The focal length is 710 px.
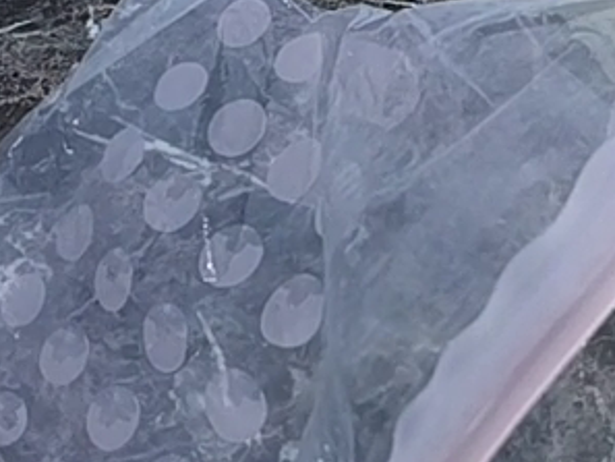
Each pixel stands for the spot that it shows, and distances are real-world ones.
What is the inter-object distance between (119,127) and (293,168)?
0.325ft

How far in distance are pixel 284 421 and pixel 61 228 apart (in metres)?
0.15

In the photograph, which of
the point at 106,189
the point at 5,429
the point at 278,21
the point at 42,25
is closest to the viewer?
the point at 5,429

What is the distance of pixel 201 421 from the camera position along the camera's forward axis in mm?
314

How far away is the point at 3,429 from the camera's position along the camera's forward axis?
0.29 meters

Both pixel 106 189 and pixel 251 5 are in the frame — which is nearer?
pixel 106 189

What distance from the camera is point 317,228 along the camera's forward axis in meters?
0.38

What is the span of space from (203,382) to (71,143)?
14.9 cm

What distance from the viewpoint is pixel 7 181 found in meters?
0.35

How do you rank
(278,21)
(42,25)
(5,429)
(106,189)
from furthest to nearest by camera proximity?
(278,21) → (42,25) → (106,189) → (5,429)

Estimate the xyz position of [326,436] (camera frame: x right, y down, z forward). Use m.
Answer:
(0.008, 0.097, 0.327)

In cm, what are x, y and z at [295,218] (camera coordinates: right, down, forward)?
(-0.7, -0.7, 38.0)

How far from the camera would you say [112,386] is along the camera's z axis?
12.31 inches

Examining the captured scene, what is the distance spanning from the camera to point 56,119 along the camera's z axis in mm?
371

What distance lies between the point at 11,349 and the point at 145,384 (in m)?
0.07

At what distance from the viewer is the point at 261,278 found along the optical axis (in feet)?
1.17

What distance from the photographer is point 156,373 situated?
0.32 m

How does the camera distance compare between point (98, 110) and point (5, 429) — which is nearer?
point (5, 429)

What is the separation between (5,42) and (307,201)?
20.5cm

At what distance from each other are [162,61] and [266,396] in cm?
20.7

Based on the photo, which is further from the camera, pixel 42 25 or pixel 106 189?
pixel 42 25

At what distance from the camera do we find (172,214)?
0.36 meters

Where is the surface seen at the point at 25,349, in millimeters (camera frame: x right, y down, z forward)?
(-132, 53, 311)
